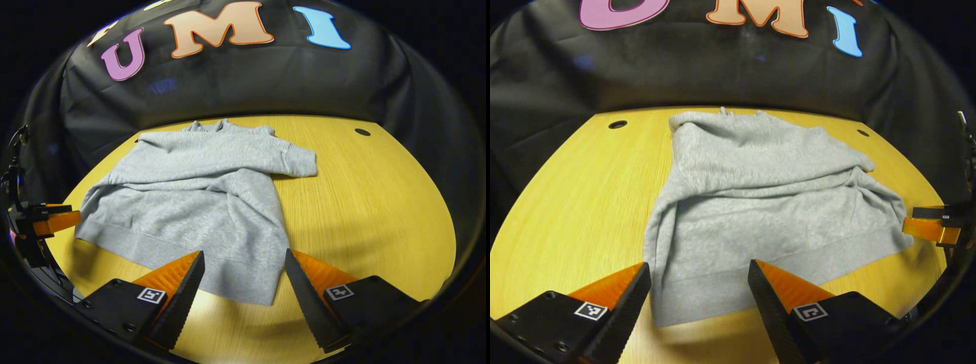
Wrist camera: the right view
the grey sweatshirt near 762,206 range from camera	25.5 centimeters
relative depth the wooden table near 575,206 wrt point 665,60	-19.7 centimeters
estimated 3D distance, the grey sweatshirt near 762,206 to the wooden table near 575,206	27.3 centimeters
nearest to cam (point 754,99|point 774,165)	Point 774,165
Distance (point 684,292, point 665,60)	58.3 centimeters
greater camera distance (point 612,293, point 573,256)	Point 573,256
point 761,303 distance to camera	10.2 centimeters
